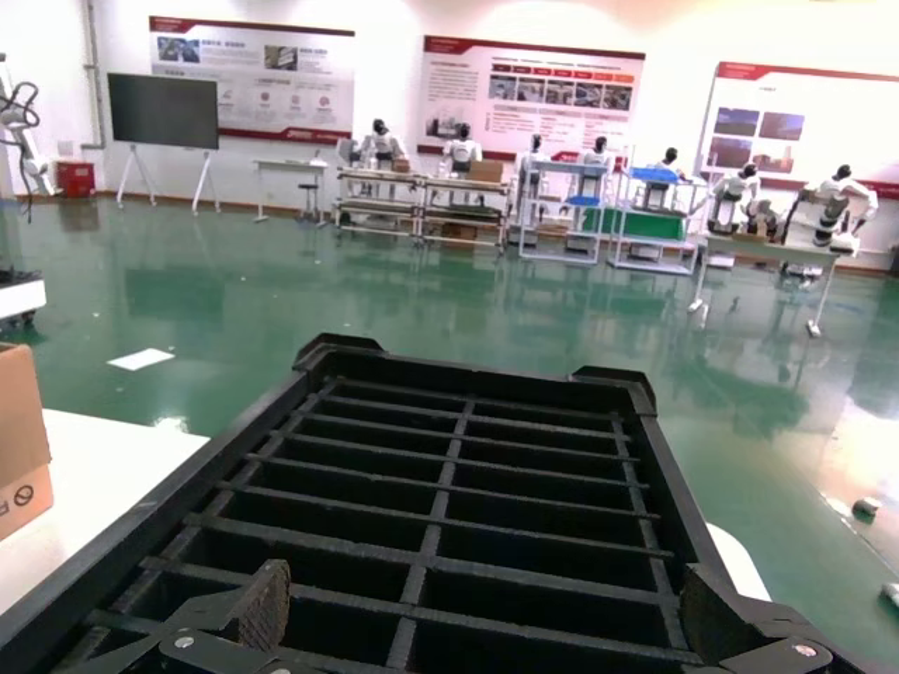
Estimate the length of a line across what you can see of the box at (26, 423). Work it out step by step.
True size ≈ 16.2 cm
Edges: (26, 347), (26, 523)
Size in pixels = 523 − 347 = 176 px
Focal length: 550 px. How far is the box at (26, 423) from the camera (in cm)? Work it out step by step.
Distance from the camera = focal length × true size / size in pixels = 550 × 16.2 / 176 = 50.6 cm
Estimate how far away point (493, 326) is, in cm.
358.6
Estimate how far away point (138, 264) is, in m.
4.256
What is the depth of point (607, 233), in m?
5.457
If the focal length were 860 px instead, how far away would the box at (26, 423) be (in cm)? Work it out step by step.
Distance from the camera = focal length × true size / size in pixels = 860 × 16.2 / 176 = 79.2 cm
